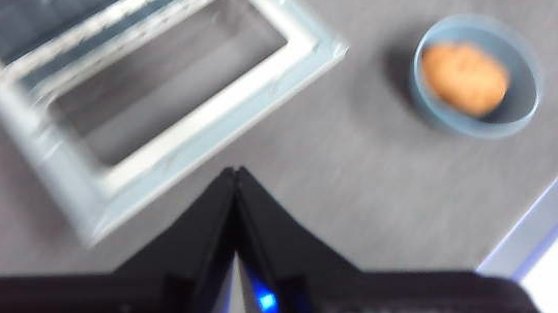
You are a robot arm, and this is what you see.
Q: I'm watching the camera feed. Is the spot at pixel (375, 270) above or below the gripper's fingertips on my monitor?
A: The spot at pixel (375, 270) appears below the gripper's fingertips in the photo.
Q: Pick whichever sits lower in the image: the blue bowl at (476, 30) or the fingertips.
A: In the image, the fingertips appear lower than the blue bowl at (476, 30).
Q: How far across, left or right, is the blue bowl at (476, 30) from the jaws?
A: I'd say 24.1 centimetres right.
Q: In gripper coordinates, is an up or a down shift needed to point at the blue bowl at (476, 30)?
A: Go down.
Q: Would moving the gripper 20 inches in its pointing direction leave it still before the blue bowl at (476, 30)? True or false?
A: false
